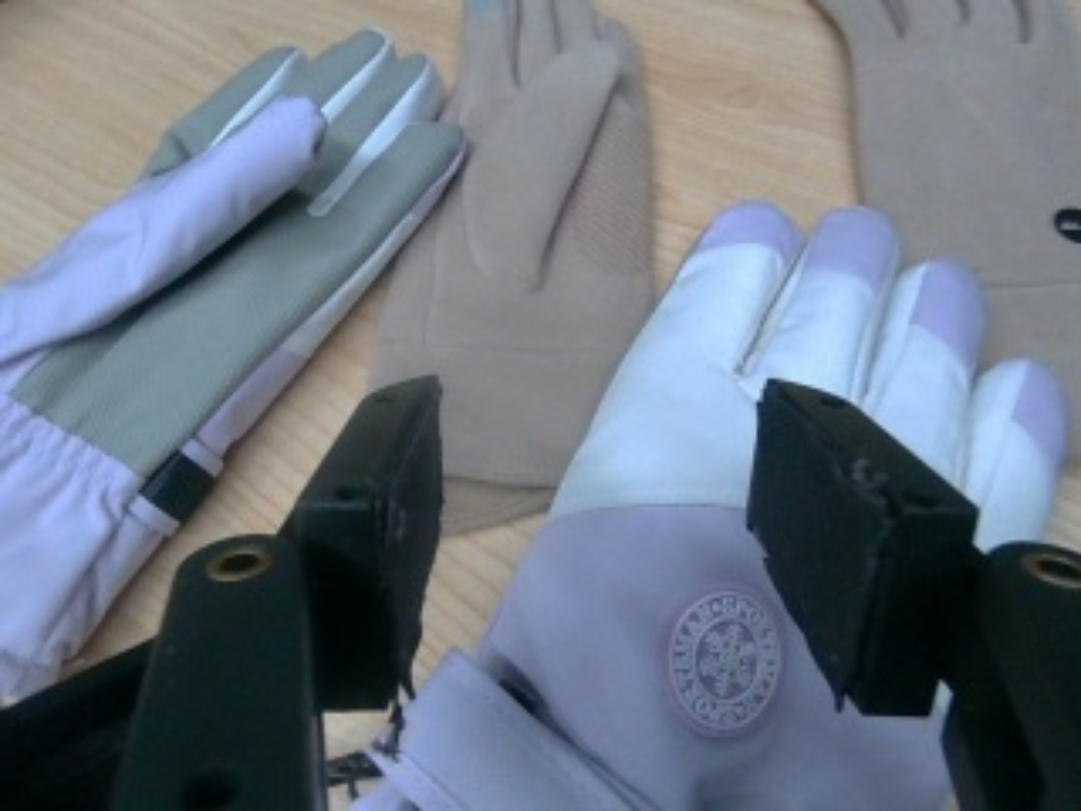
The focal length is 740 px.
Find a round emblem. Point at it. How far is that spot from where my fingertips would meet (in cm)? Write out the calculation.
Where the fingertips would meet: pixel (583, 461), depth: about 11.2 cm
Round emblem: pixel (724, 657), depth: about 14.0 cm
Ahead = object depth - fingertip depth = 14.0 - 11.2 = 2.8 cm
Right of the fingertips: about 2.9 cm
Down from the fingertips: about 3.9 cm
Straight-line distance = sqrt(ahead^2 + right^2 + down^2) = sqrt(2.8^2 + 2.9^2 + 3.9^2) = 5.6 cm
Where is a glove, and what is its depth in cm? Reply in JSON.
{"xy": [18, 457], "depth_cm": 20.1}
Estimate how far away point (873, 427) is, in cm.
8.6
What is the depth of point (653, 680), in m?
0.137
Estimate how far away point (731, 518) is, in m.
0.154
